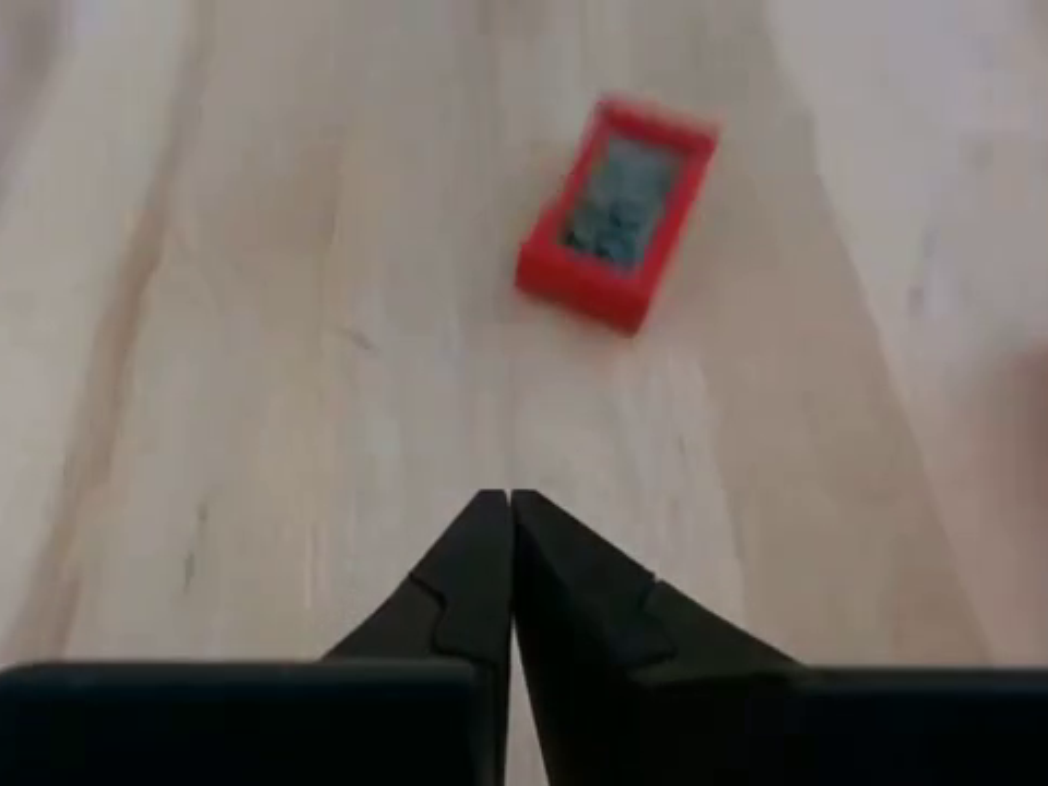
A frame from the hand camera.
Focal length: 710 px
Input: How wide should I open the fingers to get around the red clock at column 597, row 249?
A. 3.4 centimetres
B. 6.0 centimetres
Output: A
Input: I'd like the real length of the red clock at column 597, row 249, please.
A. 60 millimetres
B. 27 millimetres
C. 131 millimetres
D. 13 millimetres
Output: A
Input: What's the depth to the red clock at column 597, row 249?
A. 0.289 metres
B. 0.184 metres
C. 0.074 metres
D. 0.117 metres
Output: B
